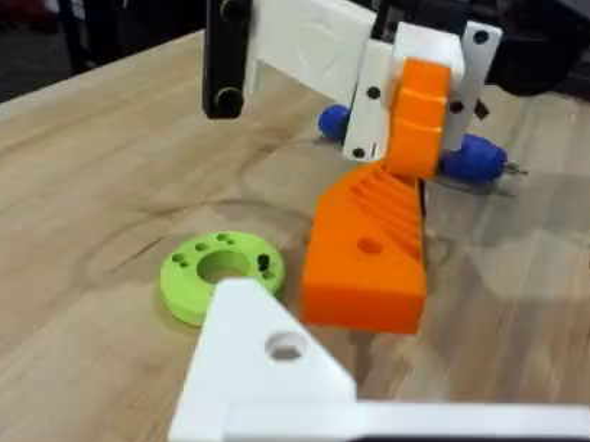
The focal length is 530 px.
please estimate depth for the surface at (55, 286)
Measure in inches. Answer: About 15.3 inches from the camera.
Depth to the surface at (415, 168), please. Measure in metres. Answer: Around 0.209 metres.
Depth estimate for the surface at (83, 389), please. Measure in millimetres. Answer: Close to 321 millimetres.
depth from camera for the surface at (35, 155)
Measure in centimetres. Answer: Approximately 52.6 centimetres.
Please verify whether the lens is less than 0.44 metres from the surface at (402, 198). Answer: Yes.
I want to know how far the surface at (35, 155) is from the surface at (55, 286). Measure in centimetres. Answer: Looks like 19.2 centimetres.
